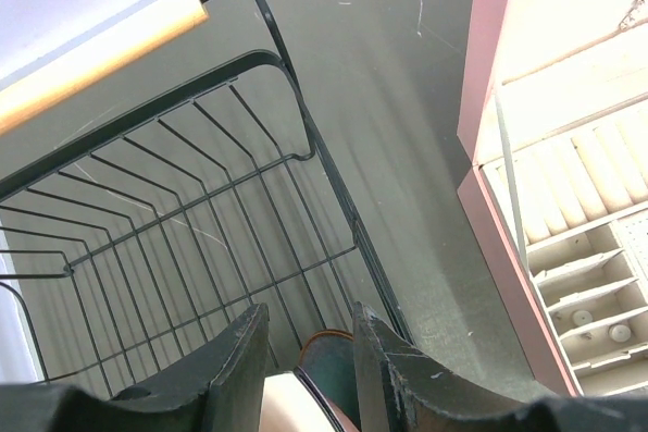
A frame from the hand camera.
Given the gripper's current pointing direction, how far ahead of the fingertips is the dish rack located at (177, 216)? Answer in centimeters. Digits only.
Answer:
21.5
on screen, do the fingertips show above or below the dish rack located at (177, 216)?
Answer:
Below
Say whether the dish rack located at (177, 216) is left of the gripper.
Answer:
Yep
